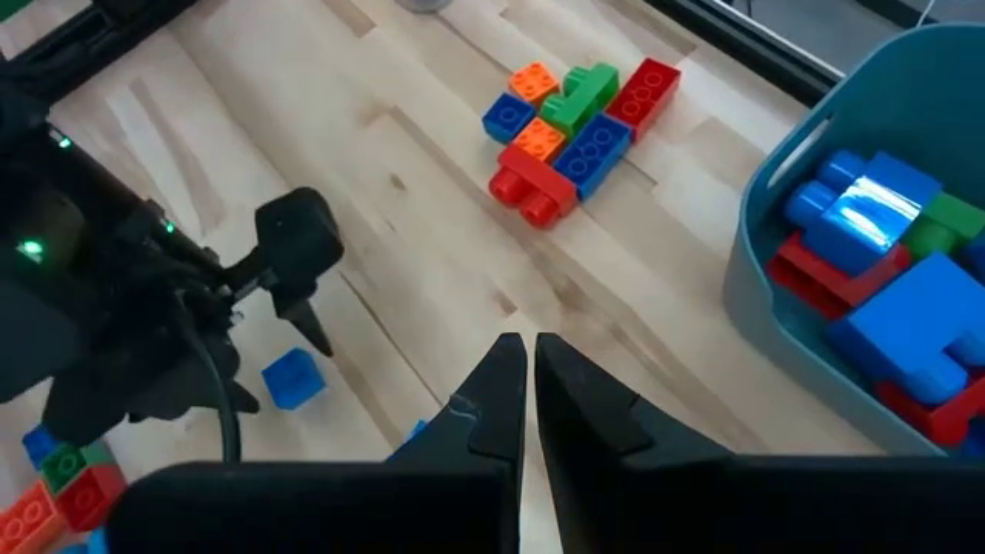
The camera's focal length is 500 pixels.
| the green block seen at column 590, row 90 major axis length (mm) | 67 |
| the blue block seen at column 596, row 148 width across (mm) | 37 |
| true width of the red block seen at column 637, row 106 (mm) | 35 |
